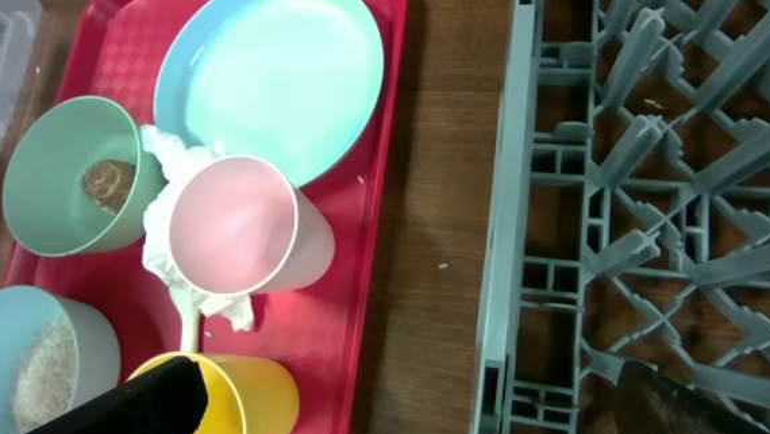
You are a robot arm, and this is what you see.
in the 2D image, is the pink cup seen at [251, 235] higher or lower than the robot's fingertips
The pink cup seen at [251, 235] is higher in the 2D image.

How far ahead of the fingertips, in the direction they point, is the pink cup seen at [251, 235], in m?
Roughly 0.192 m ahead of the tips.

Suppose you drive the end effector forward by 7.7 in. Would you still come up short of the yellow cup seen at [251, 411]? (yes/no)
no

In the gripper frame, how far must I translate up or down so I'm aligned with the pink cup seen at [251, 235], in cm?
Move 6.1 cm down.

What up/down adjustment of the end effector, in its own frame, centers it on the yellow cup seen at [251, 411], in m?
It's 0.105 m down in the gripper's frame.

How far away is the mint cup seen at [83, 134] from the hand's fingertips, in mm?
My estimate: 370 mm.

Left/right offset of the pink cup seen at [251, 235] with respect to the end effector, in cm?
Around 10.4 cm left.

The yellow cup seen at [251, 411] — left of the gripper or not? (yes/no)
yes

